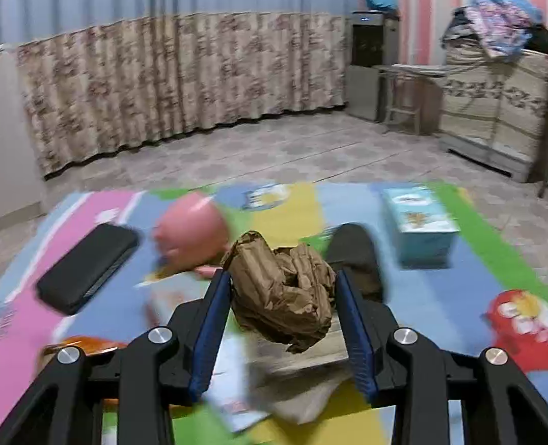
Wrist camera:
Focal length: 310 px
How much farther into the scene does the colourful play mat at (x=425, y=299) lie than the crumpled brown paper ball at (x=277, y=283), in centimeters?
about 19.0 centimeters
From where the camera stands, is point (x=487, y=63) or the blue tissue box at (x=422, y=222) closer?
the blue tissue box at (x=422, y=222)
How far into the scene is the pink toy at (x=193, y=232), counting from the camera, in centimeters?
about 32.5 centimeters
Distance from the pink toy at (x=193, y=232) to the blue tissue box at (x=422, y=222), in centimeters?
about 25.8 centimeters
